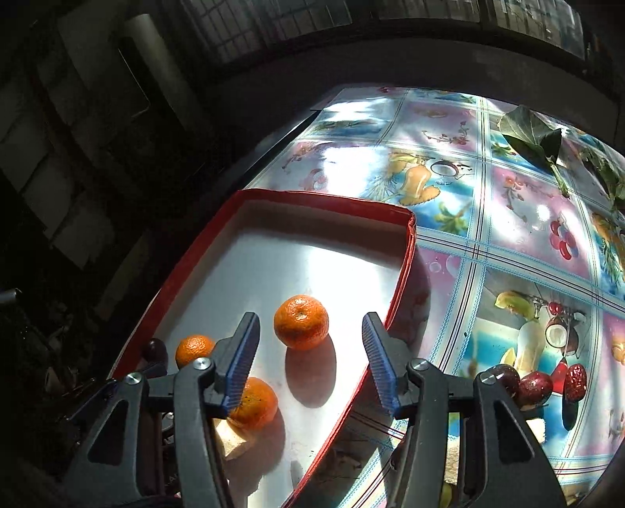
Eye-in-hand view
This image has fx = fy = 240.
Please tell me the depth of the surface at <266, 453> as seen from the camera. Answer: 4.6in
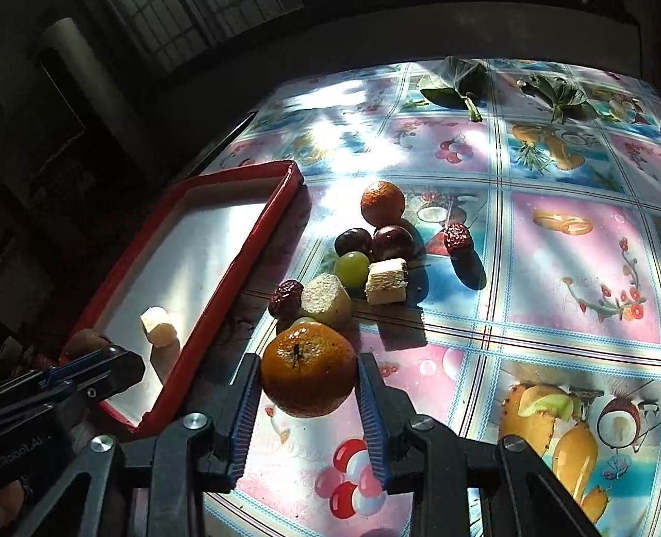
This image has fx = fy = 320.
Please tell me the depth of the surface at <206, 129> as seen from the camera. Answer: 63.6in
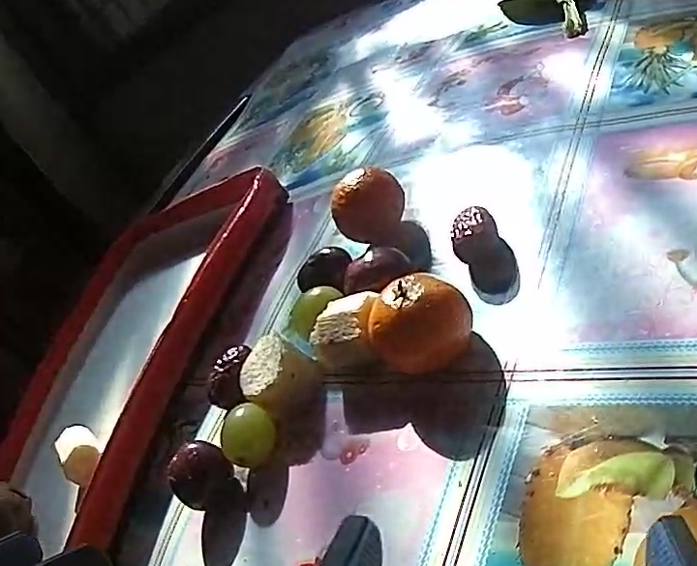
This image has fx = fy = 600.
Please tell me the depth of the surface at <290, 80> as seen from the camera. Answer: 24.9in
